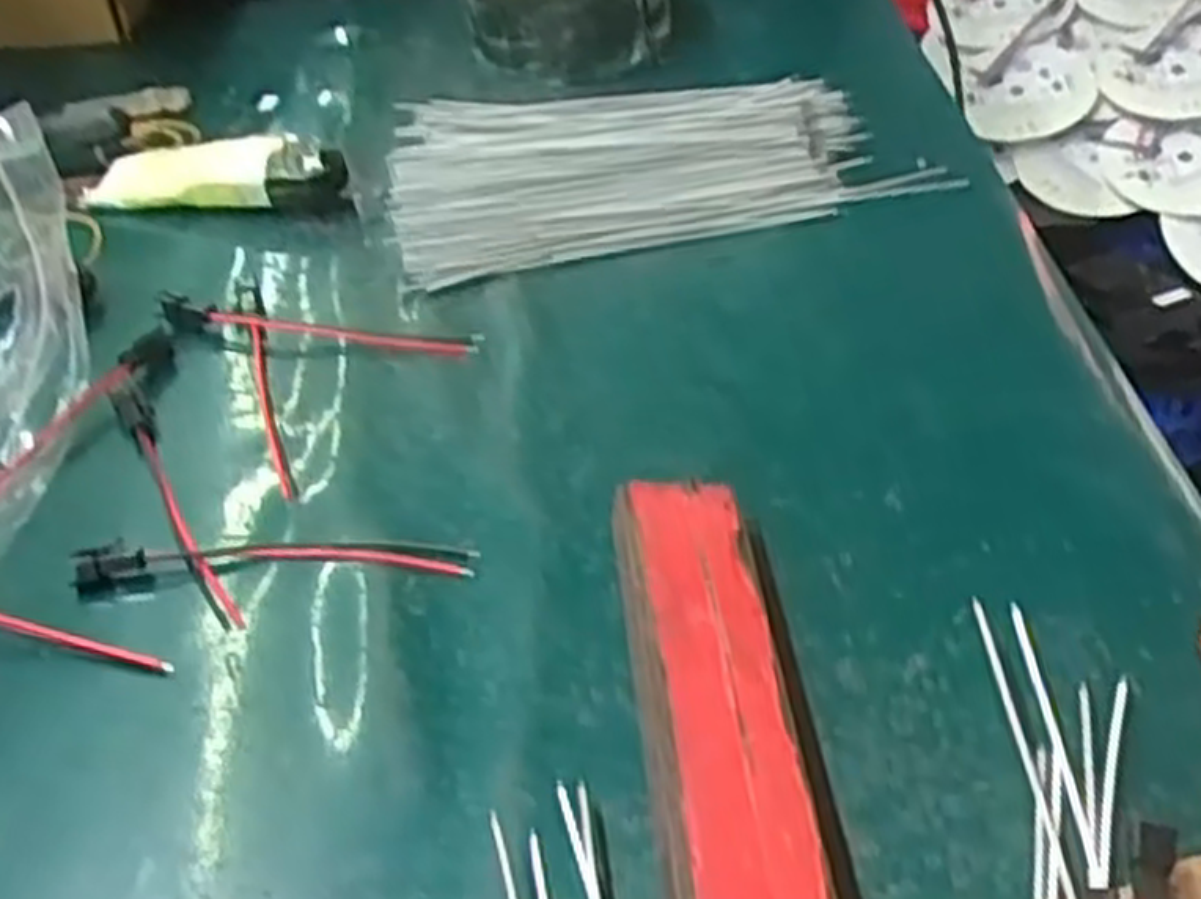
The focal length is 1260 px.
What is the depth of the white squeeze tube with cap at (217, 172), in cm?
44.7
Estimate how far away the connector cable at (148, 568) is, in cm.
31.9
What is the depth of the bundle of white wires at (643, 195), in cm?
45.1
